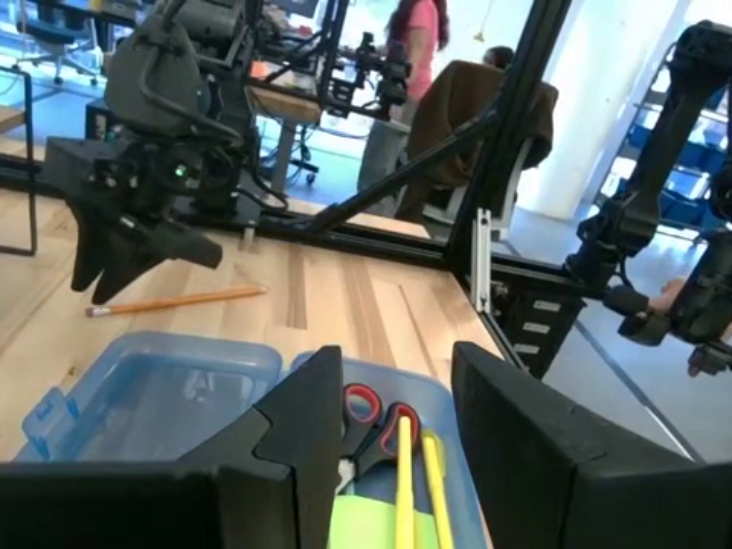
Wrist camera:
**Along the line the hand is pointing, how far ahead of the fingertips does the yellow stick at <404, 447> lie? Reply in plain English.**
The gripper's remaining advance to be level with the yellow stick at <404, 447> is 21.2 centimeters.

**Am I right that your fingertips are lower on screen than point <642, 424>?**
No.

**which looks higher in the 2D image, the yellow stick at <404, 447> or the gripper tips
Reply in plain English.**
In the 2D image, the gripper tips appear higher than the yellow stick at <404, 447>.

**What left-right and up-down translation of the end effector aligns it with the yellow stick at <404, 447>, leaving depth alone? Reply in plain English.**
The sideways and vertical offset from the gripper's axis to the yellow stick at <404, 447> is 3.0 centimeters to the right and 19.2 centimeters down.

